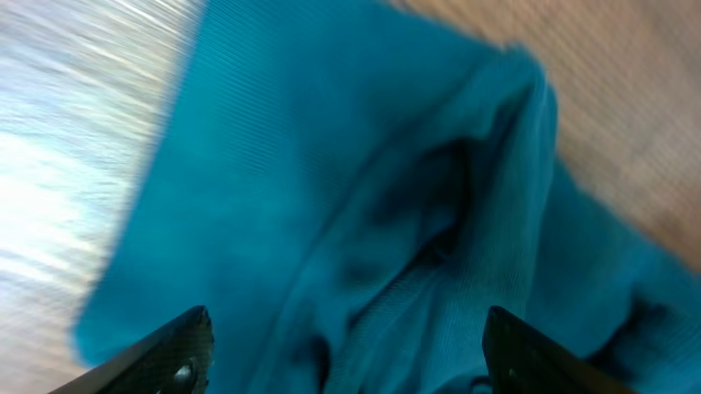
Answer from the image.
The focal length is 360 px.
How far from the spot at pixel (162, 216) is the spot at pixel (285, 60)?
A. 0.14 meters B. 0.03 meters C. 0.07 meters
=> C
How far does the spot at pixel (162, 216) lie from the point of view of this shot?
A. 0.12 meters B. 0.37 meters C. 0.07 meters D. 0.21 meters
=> A
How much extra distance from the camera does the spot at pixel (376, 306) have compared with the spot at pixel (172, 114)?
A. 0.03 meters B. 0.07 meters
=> A
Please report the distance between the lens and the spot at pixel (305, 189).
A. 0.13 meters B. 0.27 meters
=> A
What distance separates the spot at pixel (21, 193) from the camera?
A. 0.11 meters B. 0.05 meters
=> A
